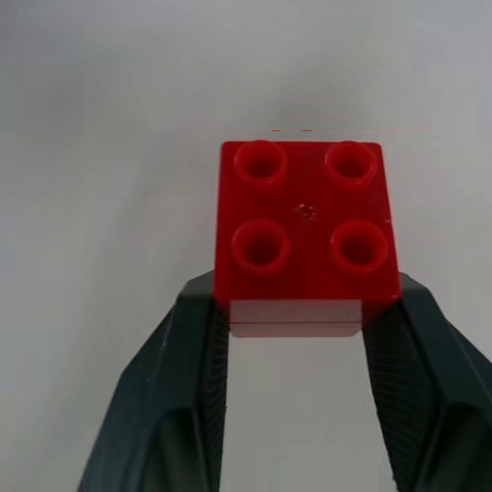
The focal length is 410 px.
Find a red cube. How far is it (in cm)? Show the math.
Pixel: (305, 250)
Edge pixels: (217, 238), (393, 238)
Apparent size = 393 - 217 = 176 px
Actual size ≈ 3.2 cm
Depth = focal length · actual size / apparent size = 410 · 3.2 / 176 = 7.5 cm
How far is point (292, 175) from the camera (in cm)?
7.7
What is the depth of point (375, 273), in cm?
7.1
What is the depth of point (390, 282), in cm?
7.1
